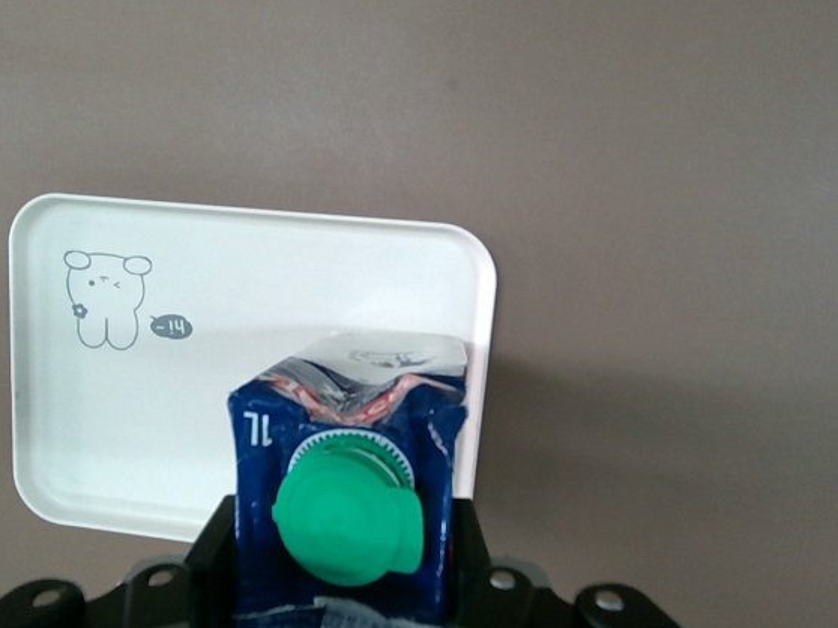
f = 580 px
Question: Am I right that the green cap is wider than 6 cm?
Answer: No

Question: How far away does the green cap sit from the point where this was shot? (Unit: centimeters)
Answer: Approx. 12.2 cm

